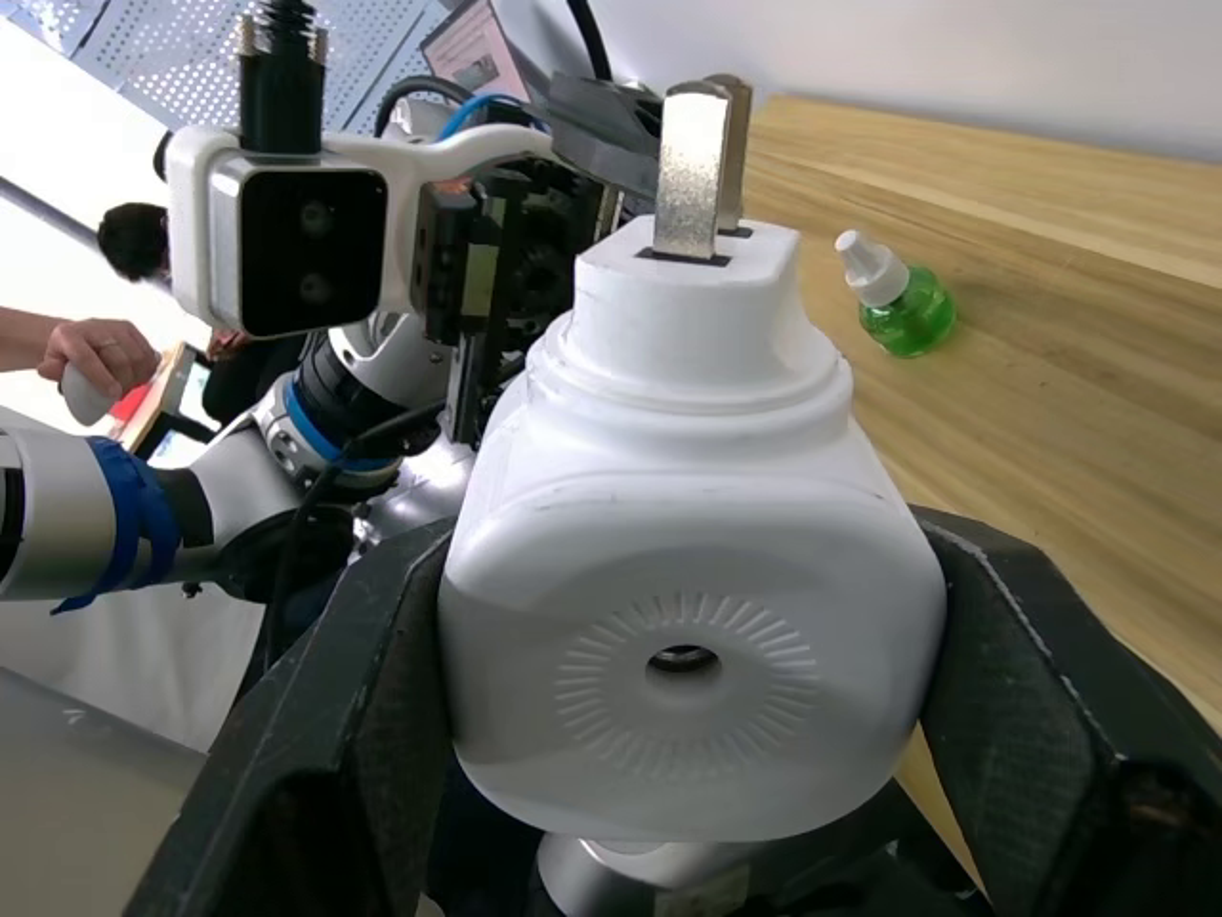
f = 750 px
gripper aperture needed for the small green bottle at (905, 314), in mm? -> 38 millimeters
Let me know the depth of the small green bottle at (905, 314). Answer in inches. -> 15.3 inches
